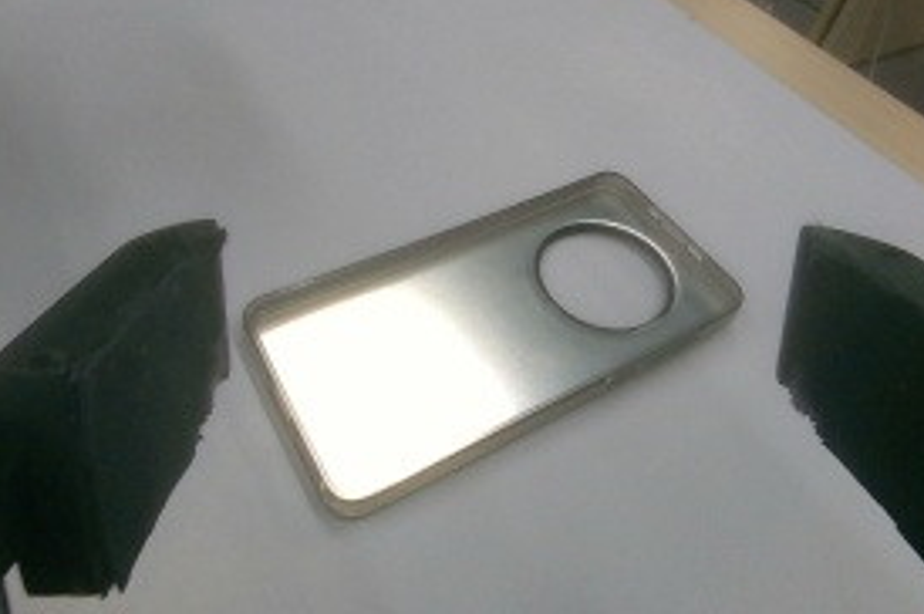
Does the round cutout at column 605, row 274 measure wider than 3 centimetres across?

Yes

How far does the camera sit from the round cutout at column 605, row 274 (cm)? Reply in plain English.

Approximately 28.1 centimetres.

